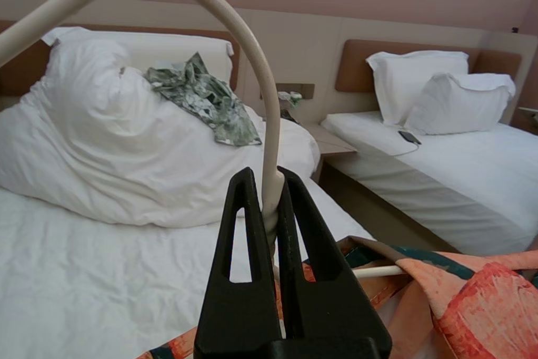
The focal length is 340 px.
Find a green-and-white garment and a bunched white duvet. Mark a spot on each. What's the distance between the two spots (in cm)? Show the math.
Green-and-white garment: pixel (207, 100), depth ≈ 98.5 cm
Bunched white duvet: pixel (118, 147), depth ≈ 92.0 cm
Gap in the image plane ≈ 27.7 cm
Depth gap = 98.5 − 92.0 = 6.5 cm
Straight-line distance = √(gap in the image plane² + depth gap²) = √(27.7² + 6.5²) = 28.5 cm
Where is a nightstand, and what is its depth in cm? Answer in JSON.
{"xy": [331, 145], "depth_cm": 184.3}
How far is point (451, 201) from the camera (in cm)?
139.2
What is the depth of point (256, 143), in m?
1.053
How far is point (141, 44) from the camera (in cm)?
131.3
